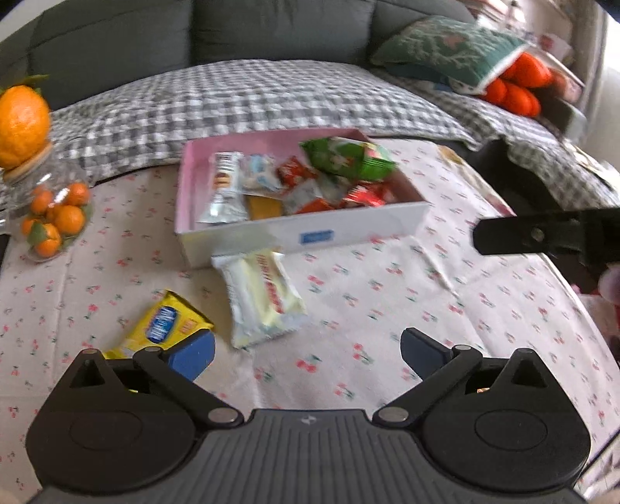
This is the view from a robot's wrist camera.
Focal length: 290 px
| the pale yellow snack pack @ column 263, row 298 depth (from camera) | 9 in |
| the yellow packet @ column 167, row 321 range from camera | 8 in |
| camera-to-checked quilt @ column 252, row 101 distance | 16 in |
